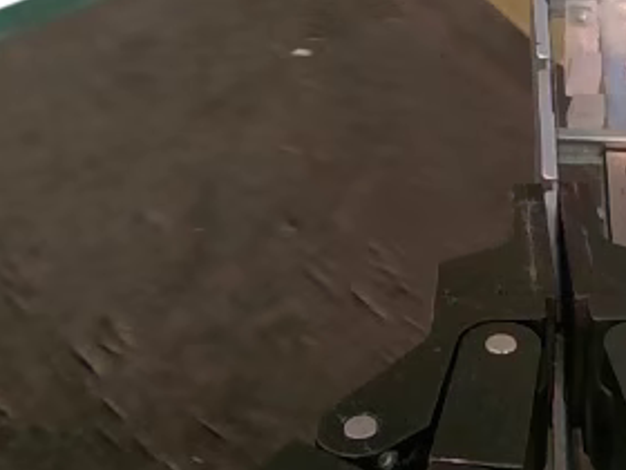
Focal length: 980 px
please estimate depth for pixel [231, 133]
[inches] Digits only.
11.9
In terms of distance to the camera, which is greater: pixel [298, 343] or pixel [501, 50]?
pixel [501, 50]
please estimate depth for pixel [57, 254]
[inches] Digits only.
10.6
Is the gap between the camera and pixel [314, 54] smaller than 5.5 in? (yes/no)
no
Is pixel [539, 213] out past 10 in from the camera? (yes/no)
no
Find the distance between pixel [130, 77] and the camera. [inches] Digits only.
12.0
